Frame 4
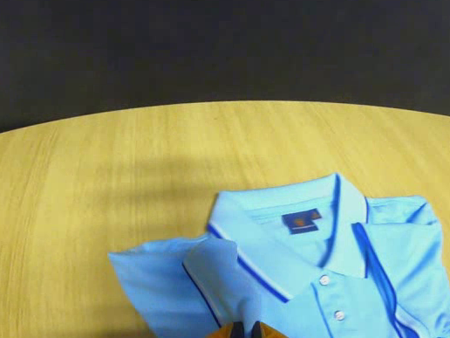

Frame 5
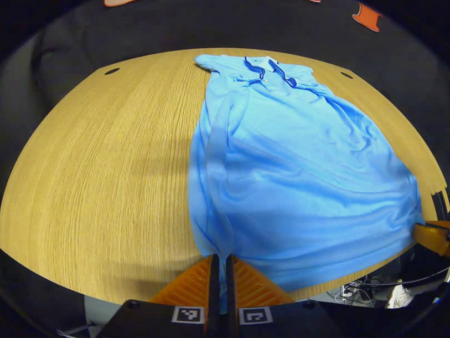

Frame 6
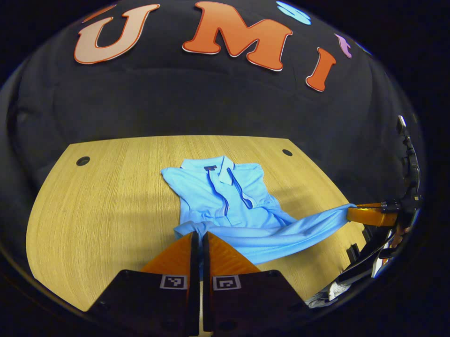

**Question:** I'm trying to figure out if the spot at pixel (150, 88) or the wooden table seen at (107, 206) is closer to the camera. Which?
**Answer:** The wooden table seen at (107, 206)

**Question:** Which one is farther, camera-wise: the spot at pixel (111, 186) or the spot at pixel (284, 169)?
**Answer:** The spot at pixel (284, 169)

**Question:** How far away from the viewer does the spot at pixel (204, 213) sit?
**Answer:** Roughly 31.1 cm

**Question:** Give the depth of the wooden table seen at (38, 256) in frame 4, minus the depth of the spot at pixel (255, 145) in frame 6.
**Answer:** -46.2 cm

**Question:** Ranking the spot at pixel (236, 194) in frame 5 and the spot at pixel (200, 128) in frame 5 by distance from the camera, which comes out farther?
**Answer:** The spot at pixel (200, 128) in frame 5

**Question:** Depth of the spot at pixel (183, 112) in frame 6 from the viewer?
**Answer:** Roughly 50.7 cm

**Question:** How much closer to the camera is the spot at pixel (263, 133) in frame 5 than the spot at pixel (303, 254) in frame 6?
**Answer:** 5.2 cm

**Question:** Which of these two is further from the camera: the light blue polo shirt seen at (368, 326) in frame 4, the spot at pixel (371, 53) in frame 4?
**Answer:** The spot at pixel (371, 53) in frame 4

